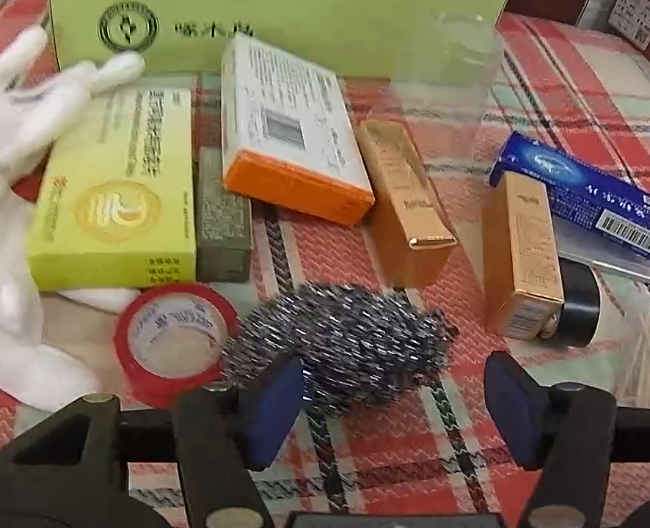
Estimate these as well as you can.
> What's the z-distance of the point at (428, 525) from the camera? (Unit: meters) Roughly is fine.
0.06 m
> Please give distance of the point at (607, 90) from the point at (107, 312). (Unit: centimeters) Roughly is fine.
42 cm
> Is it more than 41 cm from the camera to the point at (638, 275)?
no
